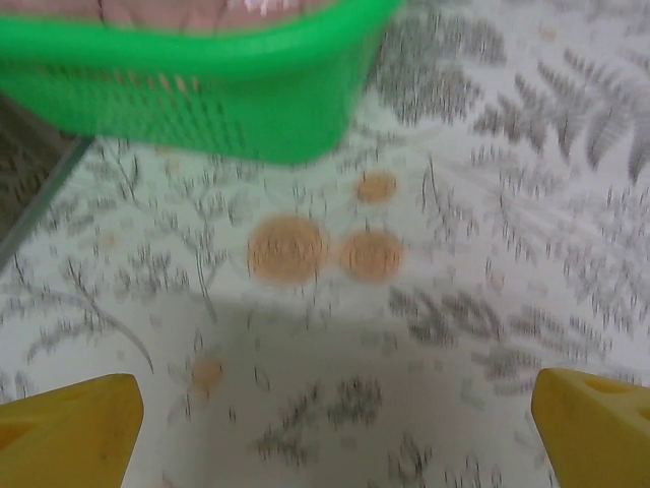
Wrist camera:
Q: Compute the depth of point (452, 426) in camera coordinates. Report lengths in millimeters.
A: 147 millimeters
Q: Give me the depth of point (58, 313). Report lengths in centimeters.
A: 18.9 centimeters
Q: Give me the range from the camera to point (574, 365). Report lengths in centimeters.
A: 15.2 centimeters
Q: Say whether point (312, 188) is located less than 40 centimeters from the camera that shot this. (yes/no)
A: yes
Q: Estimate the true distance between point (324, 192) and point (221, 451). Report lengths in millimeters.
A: 126 millimeters
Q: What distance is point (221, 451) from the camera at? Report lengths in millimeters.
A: 151 millimeters
